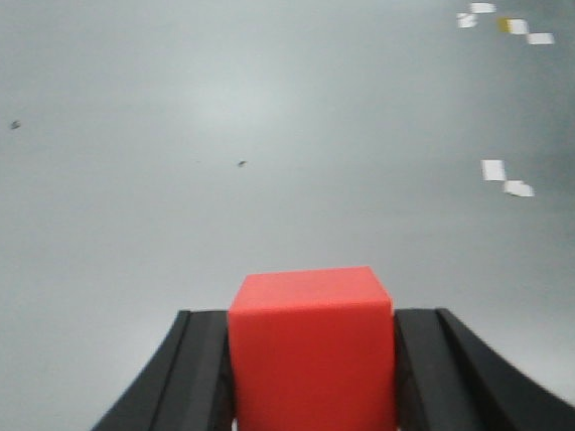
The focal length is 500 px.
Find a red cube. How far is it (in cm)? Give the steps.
Pixel: (312, 331)
Edge pixels: (233, 371), (394, 359)
Size in the image = √((394 − 233)² + (371 − 359)²) = 161 px
Physical size ≈ 3.1 cm
Depth = focal length × physical size ÷ size in the image = 500 × 3.1 ÷ 161 = 9.6 cm
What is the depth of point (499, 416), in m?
0.070
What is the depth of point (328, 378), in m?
0.096
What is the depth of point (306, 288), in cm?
10.4
